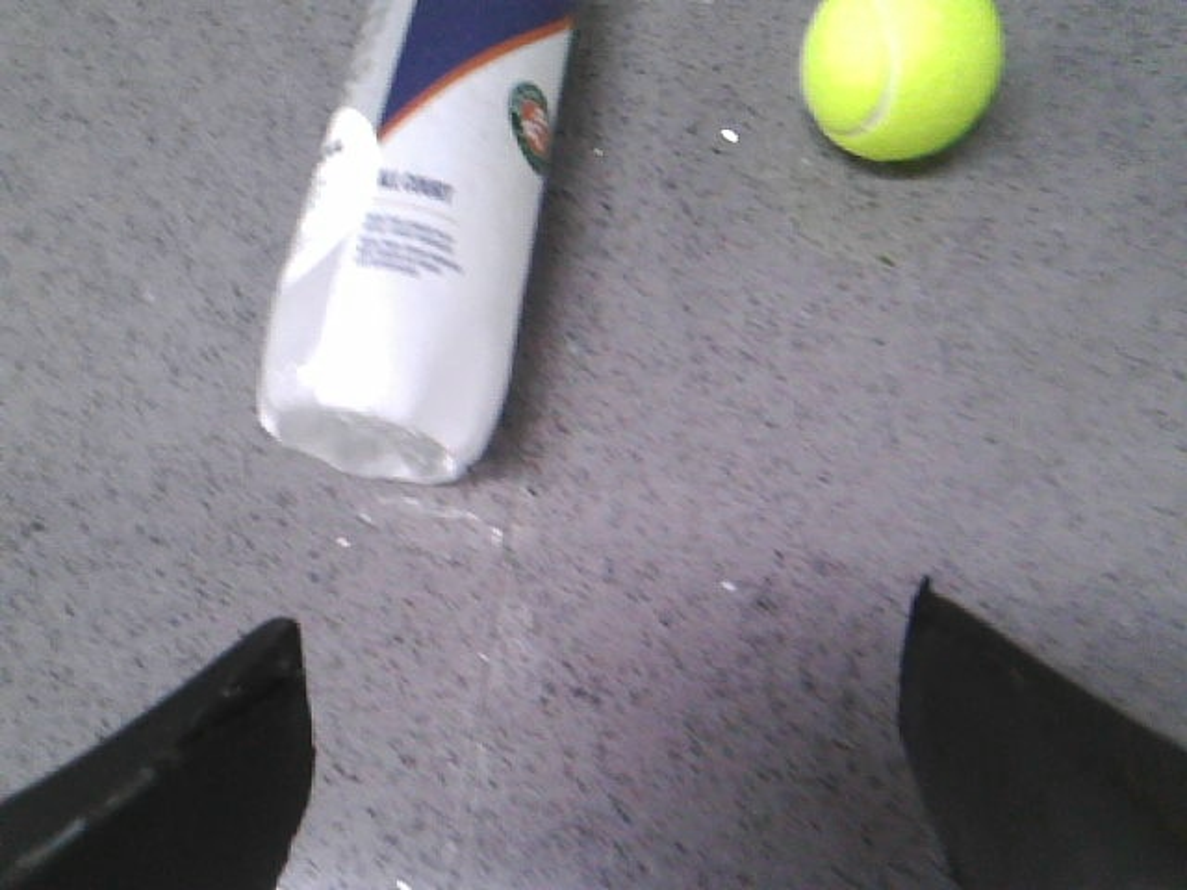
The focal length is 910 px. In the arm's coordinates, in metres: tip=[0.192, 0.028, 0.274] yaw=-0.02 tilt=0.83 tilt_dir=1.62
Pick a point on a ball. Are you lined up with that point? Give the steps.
Ball: at (900, 75)
Where the gripper would land if lowered vertically: (653, 792)
Gap right in the image ≈ 0.092 m
Gap up in the image ≈ 0.213 m
Image right, in the arm's axes = (cos(yaw), sin(yaw)) = (cos(-0.02), sin(-0.02)) = (1.000, -0.020)
Image up, in the arm's axes = (-sin(yaw), cos(yaw)) = (0.020, 1.000)
Move = gap right × image right + gap up × image up = 0.092 × (1.000, -0.020) + 0.213 × (0.020, 1.000) = (0.096, 0.211) m
New position = tip + move = (0.192, 0.028) + (0.096, 0.211) = (0.288, 0.239) m
Length of the move = √(0.096² + 0.211²) = 0.232 m
Lined up (within 0.02 m)? 0.232 ≥ 0.02, so no
